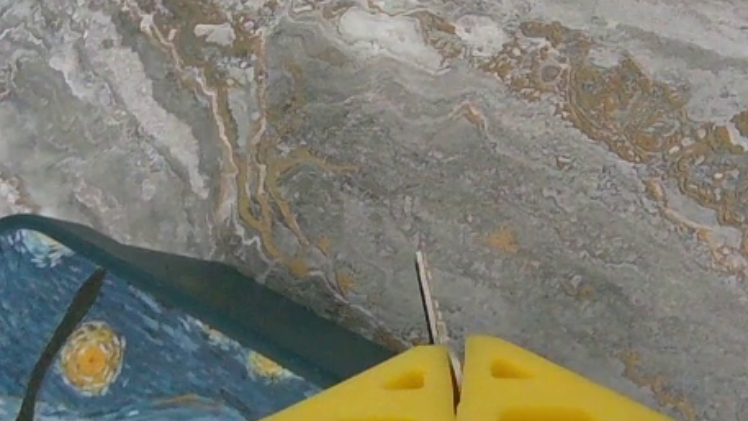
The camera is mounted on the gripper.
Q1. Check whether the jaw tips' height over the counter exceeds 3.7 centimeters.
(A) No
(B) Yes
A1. B

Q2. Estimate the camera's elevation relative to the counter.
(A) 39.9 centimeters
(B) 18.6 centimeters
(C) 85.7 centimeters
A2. B

